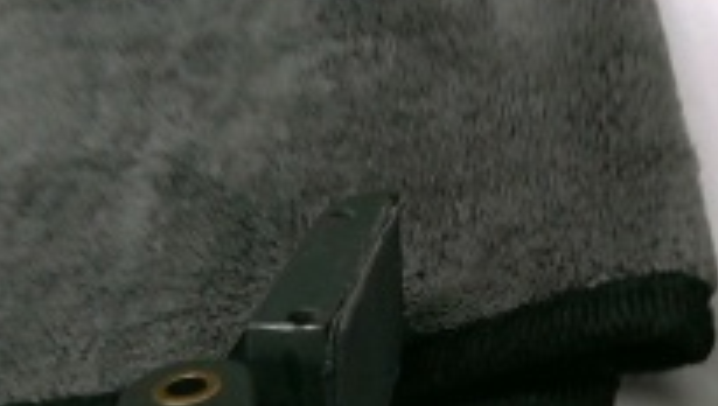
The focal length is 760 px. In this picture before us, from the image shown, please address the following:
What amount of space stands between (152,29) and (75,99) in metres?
0.024

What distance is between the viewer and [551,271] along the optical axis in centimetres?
9.8

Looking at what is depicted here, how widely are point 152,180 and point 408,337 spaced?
8.2 centimetres

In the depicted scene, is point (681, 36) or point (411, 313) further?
point (681, 36)

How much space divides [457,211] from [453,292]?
17 millimetres

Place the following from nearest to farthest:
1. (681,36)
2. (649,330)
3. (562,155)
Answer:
(649,330) < (562,155) < (681,36)

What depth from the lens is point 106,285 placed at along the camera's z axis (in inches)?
5.87

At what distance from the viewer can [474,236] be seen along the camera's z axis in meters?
0.111

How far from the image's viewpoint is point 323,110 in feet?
0.492

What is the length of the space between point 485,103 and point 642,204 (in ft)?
0.136

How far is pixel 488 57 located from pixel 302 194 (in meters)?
0.042

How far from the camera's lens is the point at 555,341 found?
0.092m

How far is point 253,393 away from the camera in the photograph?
2.85 inches

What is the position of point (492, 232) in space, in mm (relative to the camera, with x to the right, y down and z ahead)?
(20, 4, 110)

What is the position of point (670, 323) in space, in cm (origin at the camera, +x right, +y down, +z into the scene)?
(3.7, 1.5, 8.7)

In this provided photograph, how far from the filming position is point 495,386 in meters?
0.097

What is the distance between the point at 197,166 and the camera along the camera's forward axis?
0.525ft

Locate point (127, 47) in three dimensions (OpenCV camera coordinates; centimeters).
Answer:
(-5.4, -3.8, 19.8)

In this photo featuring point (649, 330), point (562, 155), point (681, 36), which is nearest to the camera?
point (649, 330)

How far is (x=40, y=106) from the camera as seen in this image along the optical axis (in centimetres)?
19.7

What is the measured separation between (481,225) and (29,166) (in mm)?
118
